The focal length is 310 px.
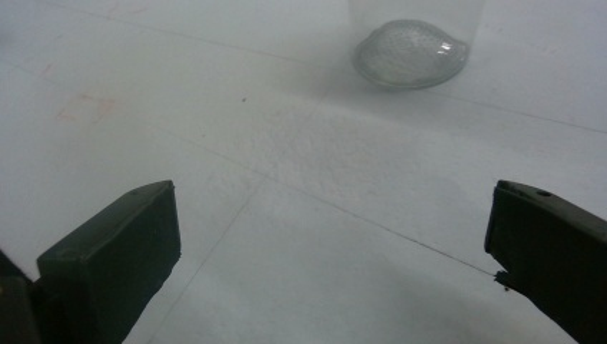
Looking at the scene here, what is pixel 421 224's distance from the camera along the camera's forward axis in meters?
0.144

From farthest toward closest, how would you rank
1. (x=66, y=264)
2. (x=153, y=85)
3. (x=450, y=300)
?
1. (x=153, y=85)
2. (x=450, y=300)
3. (x=66, y=264)

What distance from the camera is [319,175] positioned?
168 millimetres

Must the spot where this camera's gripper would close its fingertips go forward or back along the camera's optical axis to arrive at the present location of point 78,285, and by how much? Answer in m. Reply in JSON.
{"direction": "back", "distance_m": 0.058}

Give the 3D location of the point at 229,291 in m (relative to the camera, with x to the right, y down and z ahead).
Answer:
(-0.033, 0.055, 0.143)

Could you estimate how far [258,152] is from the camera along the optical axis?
185mm

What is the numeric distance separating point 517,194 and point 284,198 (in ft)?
0.354

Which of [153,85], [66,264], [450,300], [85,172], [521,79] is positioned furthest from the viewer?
[153,85]

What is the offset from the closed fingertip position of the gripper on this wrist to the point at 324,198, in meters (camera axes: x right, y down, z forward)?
(0.002, 0.005, 0.048)

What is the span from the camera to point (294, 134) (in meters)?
0.188

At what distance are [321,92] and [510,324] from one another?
0.508 feet

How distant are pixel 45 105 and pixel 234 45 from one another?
0.165 metres

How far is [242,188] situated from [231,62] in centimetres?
11.7

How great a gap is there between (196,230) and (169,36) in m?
0.202

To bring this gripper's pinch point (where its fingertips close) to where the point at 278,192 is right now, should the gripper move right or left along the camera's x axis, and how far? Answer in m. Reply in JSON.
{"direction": "left", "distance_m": 0.022}

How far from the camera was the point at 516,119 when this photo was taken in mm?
166

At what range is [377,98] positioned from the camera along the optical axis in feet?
0.629

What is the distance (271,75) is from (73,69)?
0.194m

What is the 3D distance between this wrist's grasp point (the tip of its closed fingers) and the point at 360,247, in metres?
0.044

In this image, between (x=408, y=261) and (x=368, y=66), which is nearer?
(x=408, y=261)

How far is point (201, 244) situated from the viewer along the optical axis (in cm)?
15.9

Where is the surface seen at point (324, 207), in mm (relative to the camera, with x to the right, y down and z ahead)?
(11, 17, 158)

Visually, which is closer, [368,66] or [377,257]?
[377,257]

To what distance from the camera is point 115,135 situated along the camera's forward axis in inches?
8.60

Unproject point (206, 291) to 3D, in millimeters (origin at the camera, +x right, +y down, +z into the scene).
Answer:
(-45, 56, 145)

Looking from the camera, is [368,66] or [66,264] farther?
[368,66]

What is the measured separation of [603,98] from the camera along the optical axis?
0.538ft
